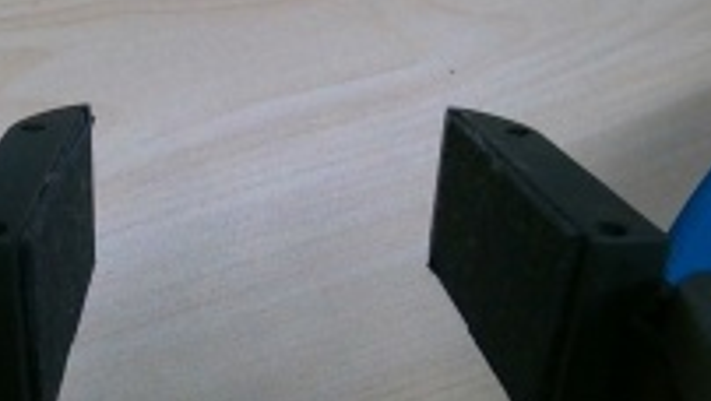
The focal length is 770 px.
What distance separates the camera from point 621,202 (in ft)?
0.296

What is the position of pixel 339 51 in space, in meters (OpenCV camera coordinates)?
(-0.004, -0.036, 0.186)

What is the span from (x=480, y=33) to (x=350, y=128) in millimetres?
46

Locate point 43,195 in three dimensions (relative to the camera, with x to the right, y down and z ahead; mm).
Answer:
(-35, -1, 81)

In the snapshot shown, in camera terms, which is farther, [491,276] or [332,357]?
[332,357]

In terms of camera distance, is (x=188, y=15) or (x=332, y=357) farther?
(x=188, y=15)

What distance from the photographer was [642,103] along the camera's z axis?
19.6 centimetres

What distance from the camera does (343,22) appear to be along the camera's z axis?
190mm

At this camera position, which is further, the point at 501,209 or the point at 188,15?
the point at 188,15

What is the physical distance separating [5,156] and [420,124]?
0.110 metres

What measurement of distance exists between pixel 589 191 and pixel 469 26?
11.4 cm

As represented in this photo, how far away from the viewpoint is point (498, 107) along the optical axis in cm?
18.7

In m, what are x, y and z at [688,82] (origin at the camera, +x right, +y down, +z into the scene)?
(0.080, -0.029, 0.203)

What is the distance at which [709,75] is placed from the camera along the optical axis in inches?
8.08

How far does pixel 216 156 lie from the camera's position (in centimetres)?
16.5

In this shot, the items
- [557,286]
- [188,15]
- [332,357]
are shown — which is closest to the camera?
[557,286]

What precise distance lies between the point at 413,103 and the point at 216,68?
0.153 ft

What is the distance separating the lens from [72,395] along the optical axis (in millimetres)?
136

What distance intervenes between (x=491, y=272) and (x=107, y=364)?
0.255 feet

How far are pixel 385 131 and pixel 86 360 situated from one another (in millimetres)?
83

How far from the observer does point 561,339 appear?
0.283 feet

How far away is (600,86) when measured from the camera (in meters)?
0.197

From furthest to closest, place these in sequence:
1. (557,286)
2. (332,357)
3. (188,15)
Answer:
(188,15) → (332,357) → (557,286)
